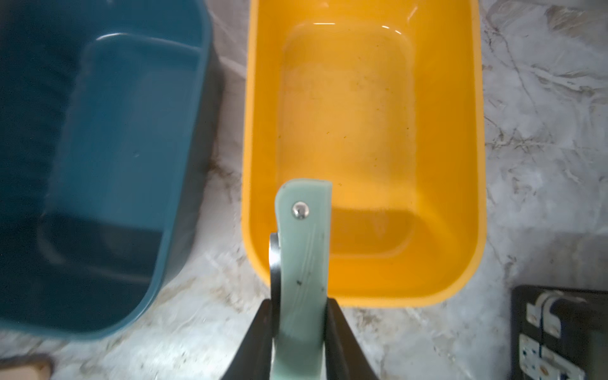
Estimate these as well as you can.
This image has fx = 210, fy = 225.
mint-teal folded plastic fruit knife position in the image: (x=300, y=250)
